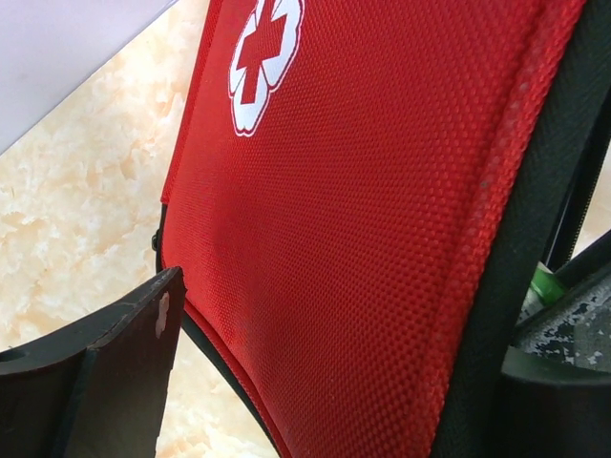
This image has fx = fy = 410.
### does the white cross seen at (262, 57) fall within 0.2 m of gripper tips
Yes

